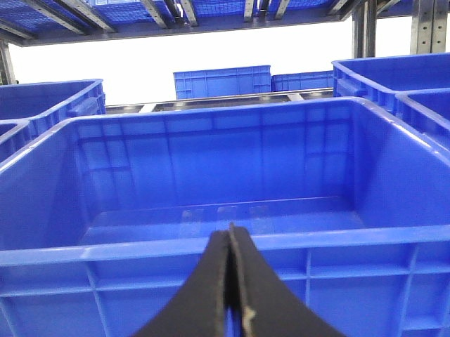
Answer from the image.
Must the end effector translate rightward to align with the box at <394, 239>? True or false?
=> True
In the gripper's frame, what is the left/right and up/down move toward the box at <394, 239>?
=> Right by 9.7 centimeters and down by 4.5 centimeters
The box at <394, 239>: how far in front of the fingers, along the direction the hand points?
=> 7.9 centimeters
